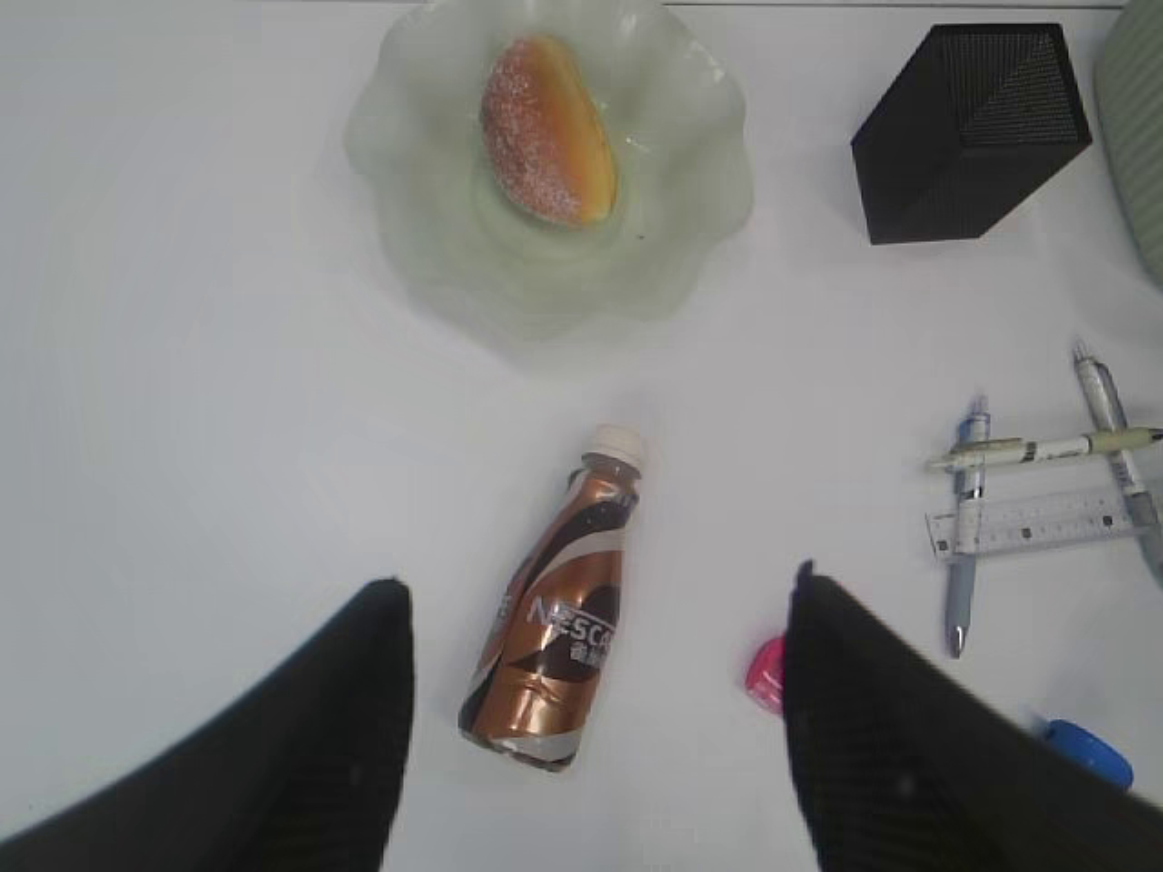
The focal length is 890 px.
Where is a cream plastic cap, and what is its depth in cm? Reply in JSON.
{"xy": [620, 444], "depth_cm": 45.3}
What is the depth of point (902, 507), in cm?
50.4
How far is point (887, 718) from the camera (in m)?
0.09
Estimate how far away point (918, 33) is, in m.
0.59
